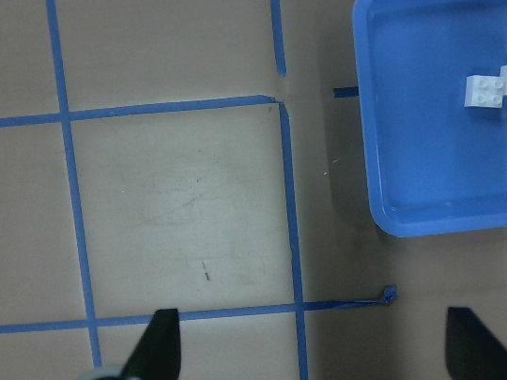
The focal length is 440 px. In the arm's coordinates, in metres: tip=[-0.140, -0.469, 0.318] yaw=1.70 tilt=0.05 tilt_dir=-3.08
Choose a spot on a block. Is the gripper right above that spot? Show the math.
Block: pixel (483, 89)
Going straight down, the gripper lands at: (294, 189)
Error right in the image ~ 0.199 m
Error up in the image ~ 0.105 m
Image right, in the arm's axes = (cos(yaw), sin(yaw)) = (cos(1.70), sin(1.70)) = (-0.129, 0.992)
Image up, in the arm's axes = (-sin(yaw), cos(yaw)) = (-0.992, -0.129)
Move = error right * image right + error up * image up = 0.199 * (-0.129, 0.992) + 0.105 * (-0.992, -0.129) = (-0.130, 0.184) m
New position = tip + move = (-0.140, -0.469) + (-0.130, 0.184) = (-0.270, -0.285) m
Distance to move = sqrt((-0.130)**2 + 0.184**2) = 0.225 m
Lined up (within 0.02 m)? 0.225 >= 0.02, so no
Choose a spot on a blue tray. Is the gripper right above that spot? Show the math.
Blue tray: pixel (451, 168)
Going straight down, the gripper lands at: (294, 189)
Error right in the image ~ 0.174 m
Error up in the image ~ 0.021 m
Image right, in the arm's axes = (cos(yaw), sin(yaw)) = (cos(1.70), sin(1.70)) = (-0.129, 0.992)
Image up, in the arm's axes = (-sin(yaw), cos(yaw)) = (-0.992, -0.129)
Move = error right * image right + error up * image up = 0.174 * (-0.129, 0.992) + 0.021 * (-0.992, -0.129) = (-0.043, 0.170) m
New position = tip + move = (-0.140, -0.469) + (-0.043, 0.170) = (-0.183, -0.299) m
Distance to move = sqrt((-0.043)**2 + 0.170**2) = 0.175 m
Lined up (within 0.02 m)? 0.175 >= 0.02, so no
